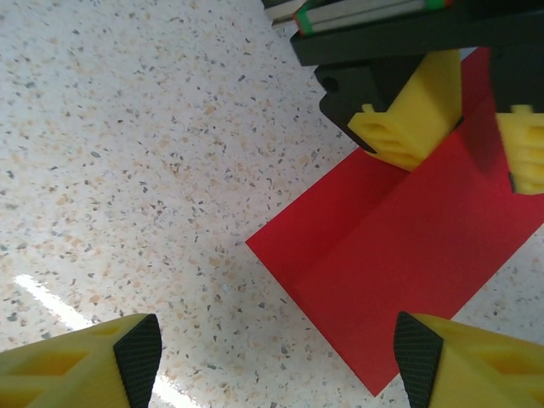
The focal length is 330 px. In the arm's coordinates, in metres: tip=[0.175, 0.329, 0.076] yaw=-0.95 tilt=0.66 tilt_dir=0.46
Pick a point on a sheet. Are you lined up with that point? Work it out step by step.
Sheet: at (399, 255)
Where the gripper would land if lowered vertically: (261, 306)
Offset right in the image ≈ 0.068 m
Offset up in the image ≈ 0.023 m
Image right, in the arm's axes = (cos(yaw), sin(yaw)) = (cos(-0.95), sin(-0.95)) = (0.582, -0.813)
Image up, in the arm's axes = (-sin(yaw), cos(yaw)) = (0.813, 0.582)
Move = offset right × image right + offset up × image up = 0.068 × (0.582, -0.813) + 0.023 × (0.813, 0.582) = (0.058, -0.042) m
Target = tip + move = (0.175, 0.329) + (0.058, -0.042) = (0.233, 0.287) m
Length of the move = √(0.058² + (-0.042)²) = 0.072 m
Lined up (within 0.02 m)? 0.072 ≥ 0.02, so no
